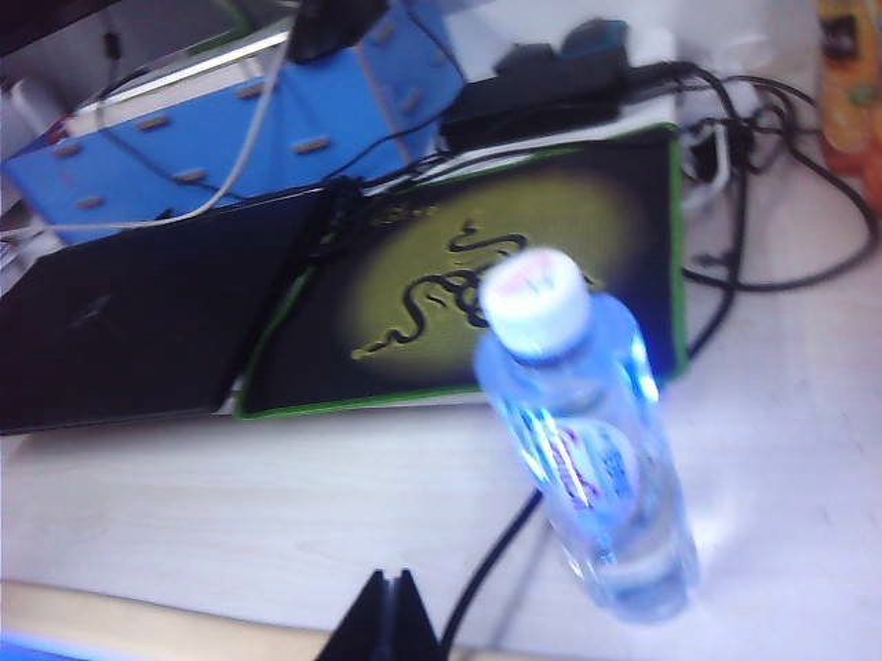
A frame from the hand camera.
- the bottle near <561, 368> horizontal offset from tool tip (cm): 4.3 to the right
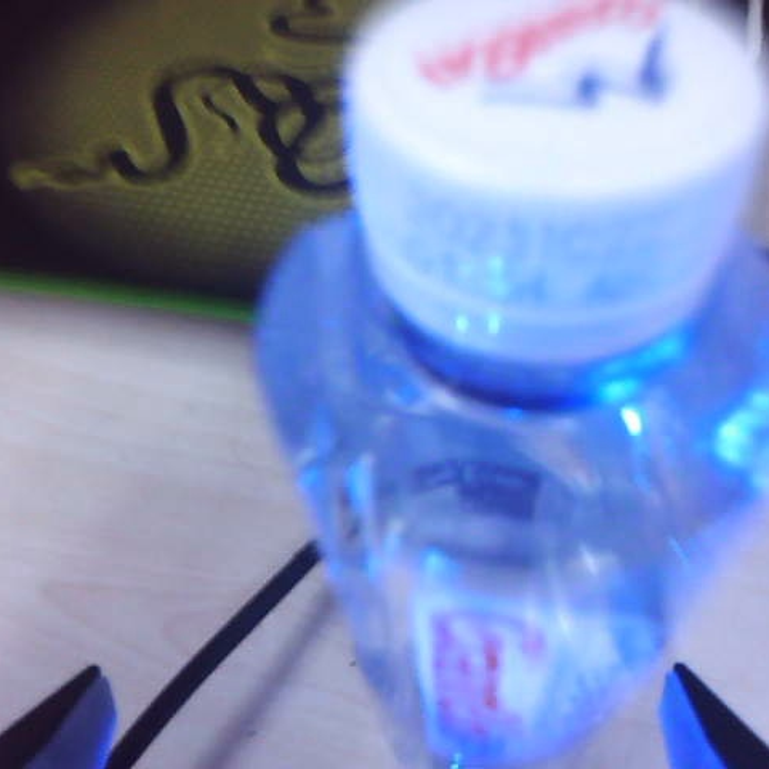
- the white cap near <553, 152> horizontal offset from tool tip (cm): 1.5 to the right
